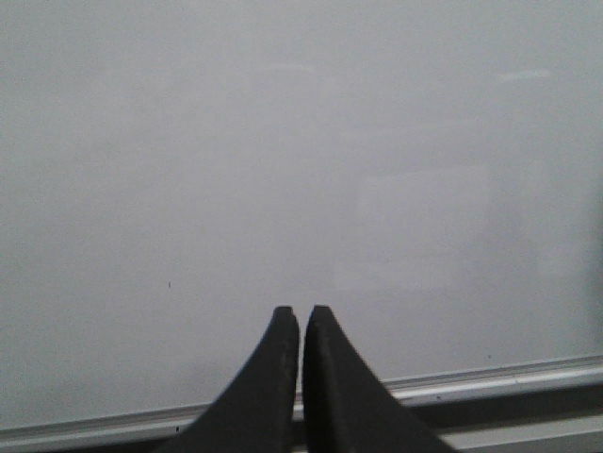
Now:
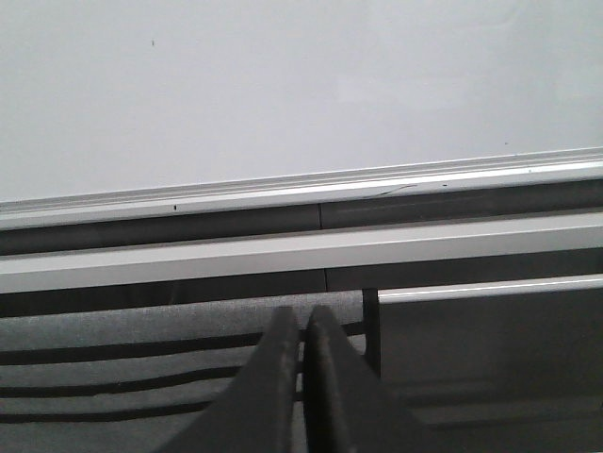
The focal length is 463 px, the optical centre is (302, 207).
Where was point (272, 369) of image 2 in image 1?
on the gripper
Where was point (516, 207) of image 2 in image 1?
[509, 415]
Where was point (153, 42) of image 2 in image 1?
[169, 283]
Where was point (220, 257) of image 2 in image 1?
out of view
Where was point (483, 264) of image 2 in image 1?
out of view
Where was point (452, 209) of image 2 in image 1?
[449, 420]
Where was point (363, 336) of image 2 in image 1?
out of view
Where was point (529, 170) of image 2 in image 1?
[514, 381]
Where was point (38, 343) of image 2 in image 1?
out of view
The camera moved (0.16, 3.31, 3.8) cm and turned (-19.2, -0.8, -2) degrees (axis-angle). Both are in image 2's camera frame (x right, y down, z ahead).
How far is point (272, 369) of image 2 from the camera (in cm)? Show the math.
In image 1: it moves with the camera, so can't triangulate
Depth ~ 8.2 cm
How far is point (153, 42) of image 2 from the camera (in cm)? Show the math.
In image 1: (169, 283)
Lens distortion: small
Corrected for the turn = (169, 283) rotated by (19.2, 0.8, 2) degrees = (176, 122)
Shift in y = 122 - 42 = 80 px
Pixels from centre = 122 - 207 = -85 px
Depth = (focal length * move down - pixels from centre * move ahead) / shift = (463 * 3.31 - (-85) * 3.8) / 80 = (1532.53 - (-323)) / 80 = 1855.53 / 80 = 23.2 cm
